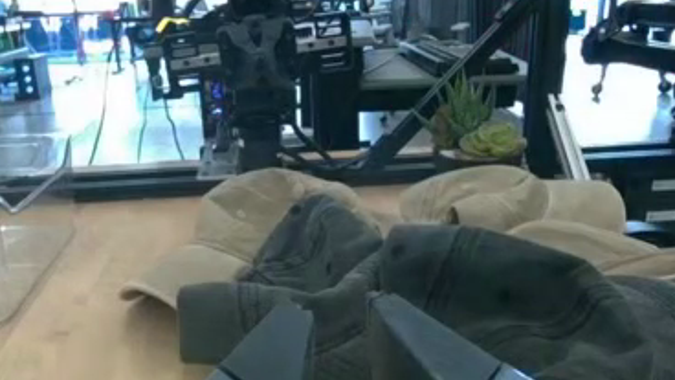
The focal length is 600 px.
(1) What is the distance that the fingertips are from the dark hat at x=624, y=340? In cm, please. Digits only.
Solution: 24.7
